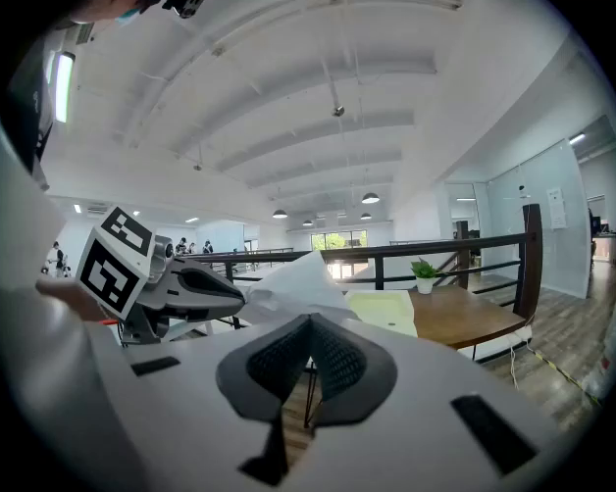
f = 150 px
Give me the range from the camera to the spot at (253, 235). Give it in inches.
229.2
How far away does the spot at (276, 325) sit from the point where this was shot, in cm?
8.3
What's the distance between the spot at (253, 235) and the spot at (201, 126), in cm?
418.2
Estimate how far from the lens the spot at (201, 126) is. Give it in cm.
217.3
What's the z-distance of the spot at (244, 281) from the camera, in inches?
54.4
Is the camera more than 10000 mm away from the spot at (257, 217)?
no
